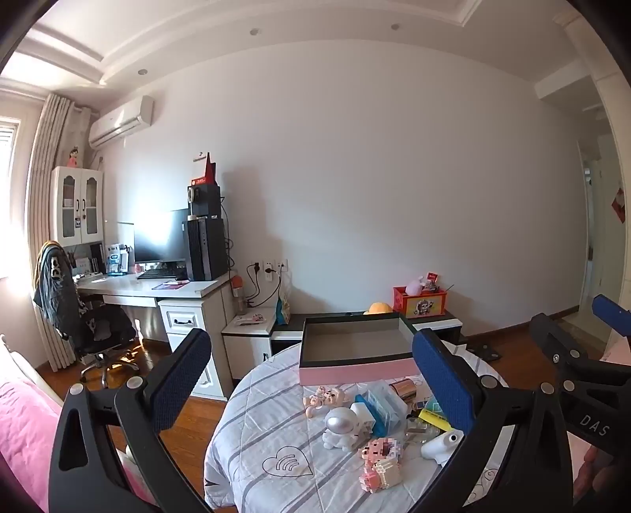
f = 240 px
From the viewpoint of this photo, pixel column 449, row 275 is 5.3 feet away.
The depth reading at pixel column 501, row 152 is 4.7 feet.
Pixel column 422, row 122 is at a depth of 4.8 feet.
